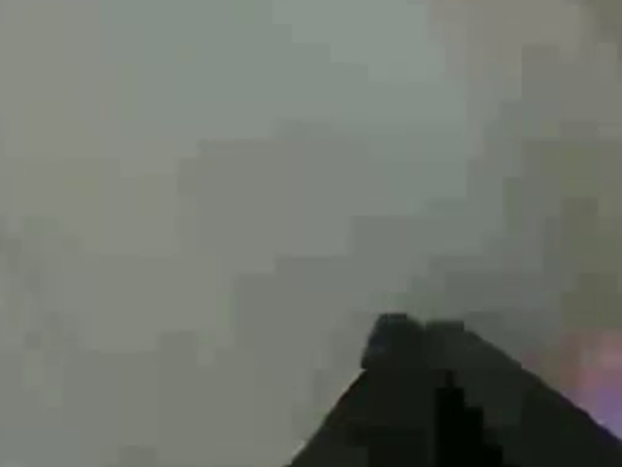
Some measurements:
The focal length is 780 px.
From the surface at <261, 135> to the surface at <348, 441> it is 5.3 centimeters.
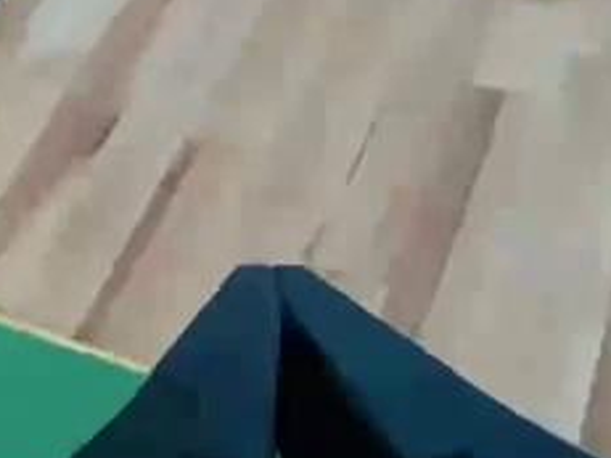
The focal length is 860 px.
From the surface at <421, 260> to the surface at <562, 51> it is 13.9 centimeters.
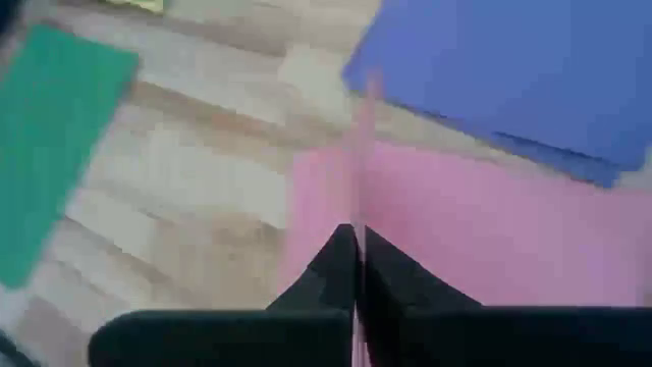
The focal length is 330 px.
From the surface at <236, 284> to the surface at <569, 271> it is 26.3 centimeters.
